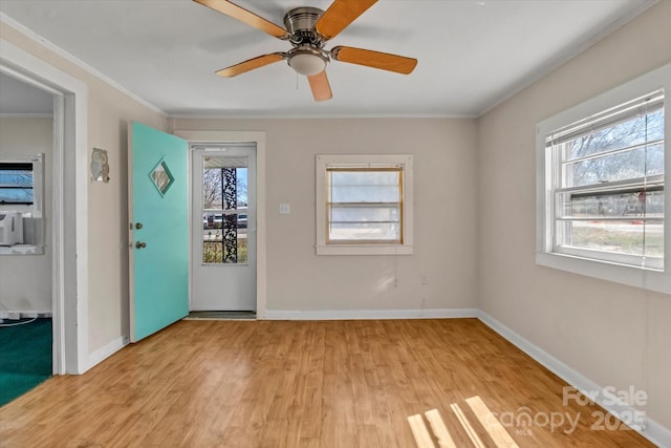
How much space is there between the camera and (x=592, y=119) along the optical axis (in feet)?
7.00

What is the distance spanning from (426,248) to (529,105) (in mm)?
1761

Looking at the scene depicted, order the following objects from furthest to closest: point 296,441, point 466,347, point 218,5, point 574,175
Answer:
point 466,347 > point 574,175 > point 296,441 > point 218,5

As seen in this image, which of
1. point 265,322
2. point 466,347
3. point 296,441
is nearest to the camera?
point 296,441

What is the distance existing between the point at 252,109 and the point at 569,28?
2.82 m

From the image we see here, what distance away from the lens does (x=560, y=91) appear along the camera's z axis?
7.90 feet

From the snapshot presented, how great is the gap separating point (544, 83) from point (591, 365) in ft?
7.06

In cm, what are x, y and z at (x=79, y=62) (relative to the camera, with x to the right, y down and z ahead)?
(-198, -125, 243)

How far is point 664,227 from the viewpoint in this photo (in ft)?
5.39

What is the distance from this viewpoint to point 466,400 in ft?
6.82

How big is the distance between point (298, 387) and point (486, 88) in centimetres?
305

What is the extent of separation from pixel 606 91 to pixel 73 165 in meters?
3.77

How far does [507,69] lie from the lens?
2.56 metres

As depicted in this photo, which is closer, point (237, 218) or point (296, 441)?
point (296, 441)

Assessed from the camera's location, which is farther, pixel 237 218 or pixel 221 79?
pixel 237 218

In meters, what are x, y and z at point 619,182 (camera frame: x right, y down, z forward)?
(1.78, -0.26, 1.97)

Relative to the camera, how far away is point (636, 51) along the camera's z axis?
5.94 ft

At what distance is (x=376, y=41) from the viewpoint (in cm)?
216

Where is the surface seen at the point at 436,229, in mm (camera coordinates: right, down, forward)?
(1203, 62, 3742)

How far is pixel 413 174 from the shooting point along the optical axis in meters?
3.71

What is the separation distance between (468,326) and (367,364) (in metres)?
1.46

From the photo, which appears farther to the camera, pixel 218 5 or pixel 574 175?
pixel 574 175

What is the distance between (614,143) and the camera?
2.03m
